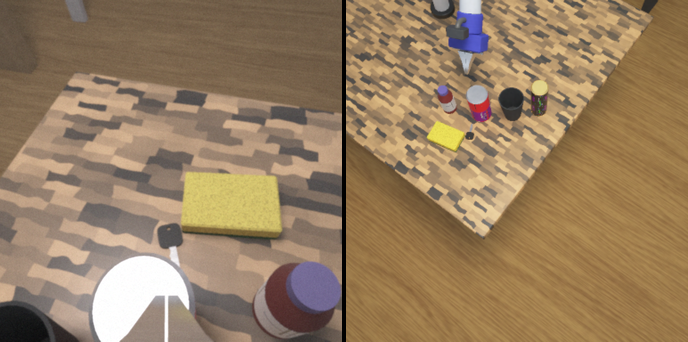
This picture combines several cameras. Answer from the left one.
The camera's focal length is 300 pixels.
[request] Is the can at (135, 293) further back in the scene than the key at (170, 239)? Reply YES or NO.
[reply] NO
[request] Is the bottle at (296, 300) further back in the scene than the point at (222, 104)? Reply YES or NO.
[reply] NO
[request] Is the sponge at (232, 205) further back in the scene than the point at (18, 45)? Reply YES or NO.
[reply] NO
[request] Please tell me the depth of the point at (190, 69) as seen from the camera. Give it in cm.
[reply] 184.7cm
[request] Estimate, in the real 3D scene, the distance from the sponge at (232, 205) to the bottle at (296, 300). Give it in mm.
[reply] 135mm
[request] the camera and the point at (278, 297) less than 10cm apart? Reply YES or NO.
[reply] NO
